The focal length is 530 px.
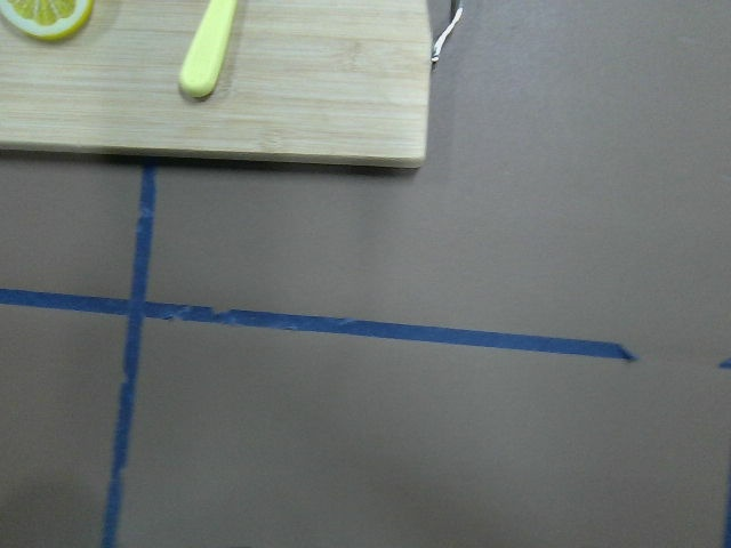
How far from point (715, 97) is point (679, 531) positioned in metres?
0.284

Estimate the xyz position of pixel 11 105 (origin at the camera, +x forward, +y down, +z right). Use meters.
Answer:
(0.326, -0.103, -0.220)

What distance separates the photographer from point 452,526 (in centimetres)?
33.8

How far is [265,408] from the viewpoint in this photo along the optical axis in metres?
0.338

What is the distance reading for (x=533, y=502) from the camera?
1.112 feet

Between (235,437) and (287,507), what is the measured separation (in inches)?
2.17

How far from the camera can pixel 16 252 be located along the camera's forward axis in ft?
1.113

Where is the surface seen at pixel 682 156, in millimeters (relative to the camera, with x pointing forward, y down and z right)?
(345, -75, 206)

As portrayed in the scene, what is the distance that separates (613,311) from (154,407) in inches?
11.89

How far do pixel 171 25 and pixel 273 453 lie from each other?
0.277m

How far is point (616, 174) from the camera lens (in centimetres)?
34.4

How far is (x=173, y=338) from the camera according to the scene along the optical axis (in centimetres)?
33.9

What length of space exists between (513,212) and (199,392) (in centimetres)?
23.3

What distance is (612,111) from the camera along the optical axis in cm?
34.5

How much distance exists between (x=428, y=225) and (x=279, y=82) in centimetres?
12.9

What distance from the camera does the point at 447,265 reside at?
1.122ft

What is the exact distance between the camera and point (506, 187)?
1.127ft

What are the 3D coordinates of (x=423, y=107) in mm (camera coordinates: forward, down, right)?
(328, -102, 35)
